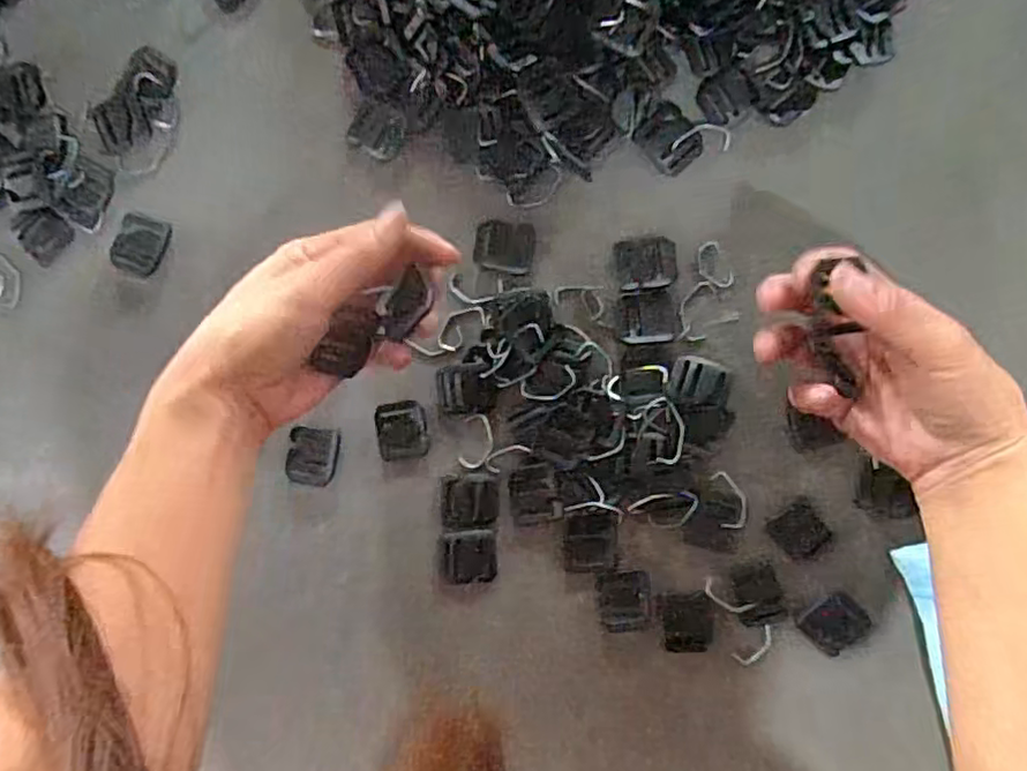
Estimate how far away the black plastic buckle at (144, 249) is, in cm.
42.4
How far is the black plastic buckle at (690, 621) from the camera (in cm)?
41.3
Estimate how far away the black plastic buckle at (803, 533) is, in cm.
40.8
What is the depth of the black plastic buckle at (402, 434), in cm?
41.6
